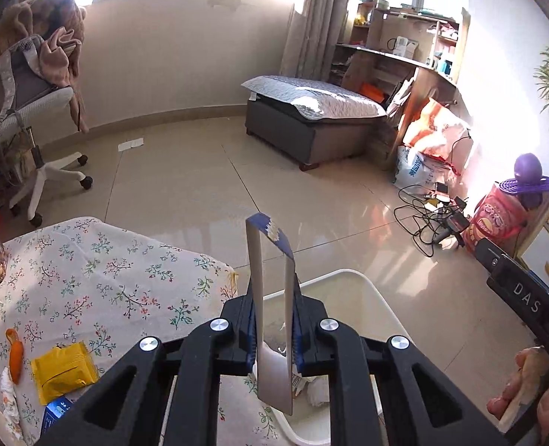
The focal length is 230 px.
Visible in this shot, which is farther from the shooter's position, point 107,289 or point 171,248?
point 171,248

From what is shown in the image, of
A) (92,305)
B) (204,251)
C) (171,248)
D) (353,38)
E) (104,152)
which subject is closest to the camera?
(92,305)

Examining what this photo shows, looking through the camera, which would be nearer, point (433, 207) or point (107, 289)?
point (107, 289)

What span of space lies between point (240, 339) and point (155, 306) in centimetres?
24.4

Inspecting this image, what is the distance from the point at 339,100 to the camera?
922 mm

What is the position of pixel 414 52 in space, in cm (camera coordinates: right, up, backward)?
(98.8, 119.8, -104.8)

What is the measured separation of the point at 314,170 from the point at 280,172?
0.180m

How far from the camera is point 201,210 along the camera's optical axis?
0.807 meters

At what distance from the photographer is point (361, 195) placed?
1014mm

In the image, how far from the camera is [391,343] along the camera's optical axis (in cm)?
6.5

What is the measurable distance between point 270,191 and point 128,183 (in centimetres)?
64.2

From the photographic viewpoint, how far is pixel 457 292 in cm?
64.6

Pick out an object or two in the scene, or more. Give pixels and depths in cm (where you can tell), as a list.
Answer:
- yellow packet (63, 366)
- tabletop (102, 272): 29.4 cm
- blue box (55, 417)
- white trash bin (385, 313): 30.8 cm
- flattened blue-and-white carton (272, 295)
- orange scrap (15, 355)

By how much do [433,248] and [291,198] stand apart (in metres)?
0.659

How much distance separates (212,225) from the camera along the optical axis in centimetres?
75.8

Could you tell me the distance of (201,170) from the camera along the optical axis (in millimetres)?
998

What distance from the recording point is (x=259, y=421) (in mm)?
172

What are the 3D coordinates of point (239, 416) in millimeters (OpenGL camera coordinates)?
(-36, -202, -174)
